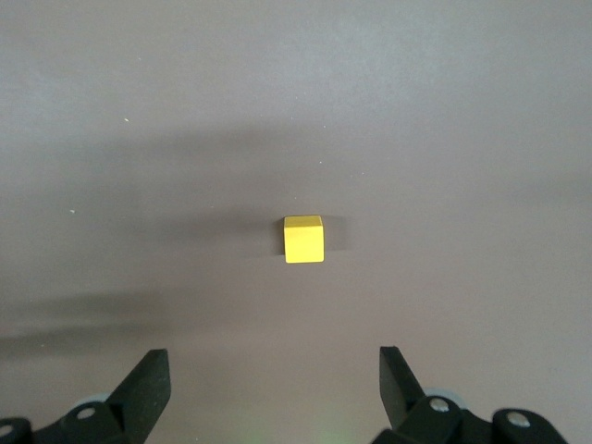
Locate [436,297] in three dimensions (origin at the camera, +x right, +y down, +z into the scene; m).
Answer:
(0.210, 0.113, 0.545)

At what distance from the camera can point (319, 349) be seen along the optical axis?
0.573 meters

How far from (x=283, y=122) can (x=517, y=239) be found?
0.373m

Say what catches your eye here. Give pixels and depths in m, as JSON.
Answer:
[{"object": "block", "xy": [304, 239], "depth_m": 0.465}]

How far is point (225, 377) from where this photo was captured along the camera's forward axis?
0.590 meters

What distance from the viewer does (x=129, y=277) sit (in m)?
0.528

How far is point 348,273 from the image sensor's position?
53.0cm

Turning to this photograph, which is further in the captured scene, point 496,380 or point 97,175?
point 496,380

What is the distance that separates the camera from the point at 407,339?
0.569m

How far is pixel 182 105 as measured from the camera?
451 mm

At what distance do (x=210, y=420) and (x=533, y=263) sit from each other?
1.917ft

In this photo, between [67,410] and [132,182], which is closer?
[132,182]

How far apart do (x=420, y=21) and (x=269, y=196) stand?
28.3 cm

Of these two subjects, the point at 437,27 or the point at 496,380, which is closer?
the point at 437,27

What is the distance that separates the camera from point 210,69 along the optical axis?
17.24 inches

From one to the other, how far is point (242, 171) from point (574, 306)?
0.548m

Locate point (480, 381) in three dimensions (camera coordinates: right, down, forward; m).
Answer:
(0.307, 0.266, 0.597)

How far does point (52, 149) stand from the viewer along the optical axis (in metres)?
0.467
